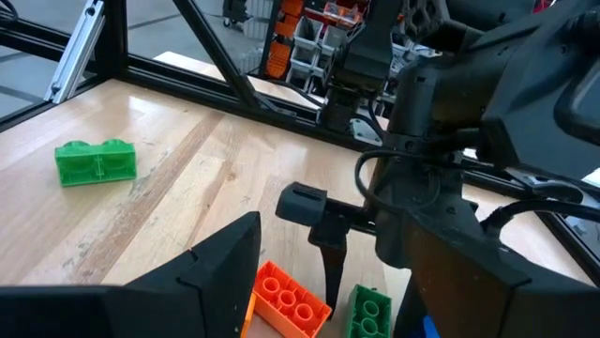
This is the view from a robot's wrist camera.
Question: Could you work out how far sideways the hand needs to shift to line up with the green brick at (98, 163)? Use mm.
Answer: The side-to-side move that centers the gripper on the green brick at (98, 163) is 203 millimeters left.

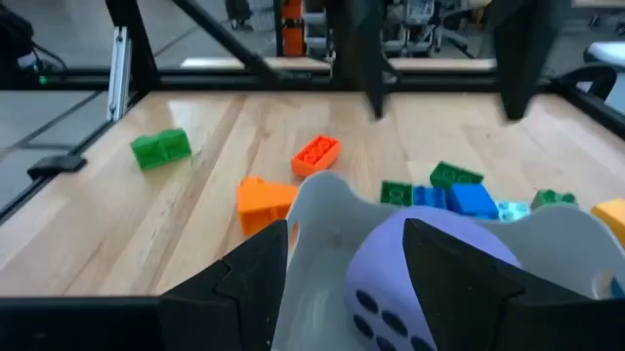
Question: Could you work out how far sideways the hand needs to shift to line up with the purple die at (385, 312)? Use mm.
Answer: The side-to-side move that centers the gripper on the purple die at (385, 312) is 27 millimeters right.

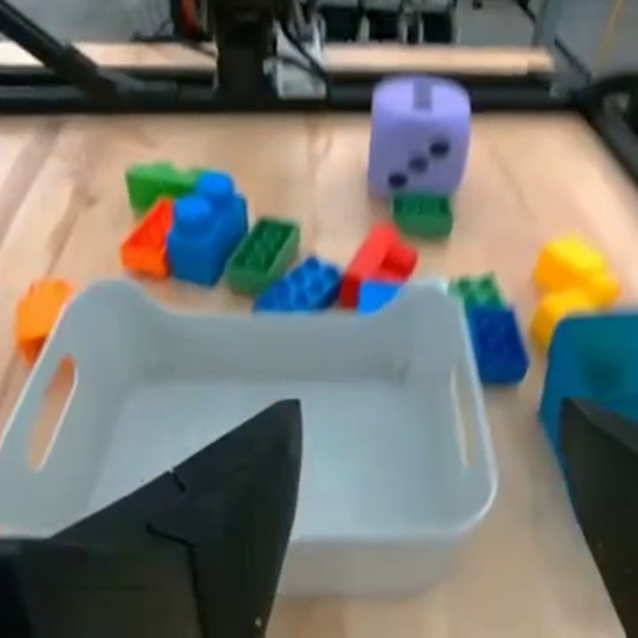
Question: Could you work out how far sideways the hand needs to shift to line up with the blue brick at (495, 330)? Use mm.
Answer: The side-to-side move that centers the gripper on the blue brick at (495, 330) is 66 millimeters right.

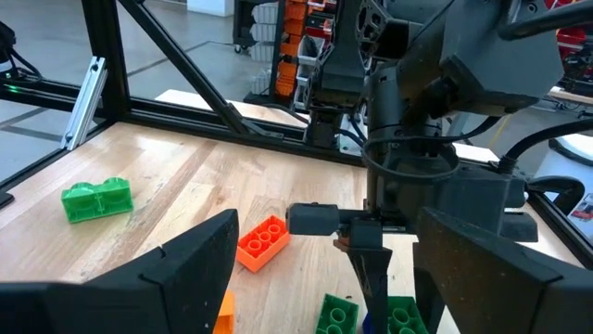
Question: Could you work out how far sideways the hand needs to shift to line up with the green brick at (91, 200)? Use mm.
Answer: The side-to-side move that centers the gripper on the green brick at (91, 200) is 236 millimeters left.

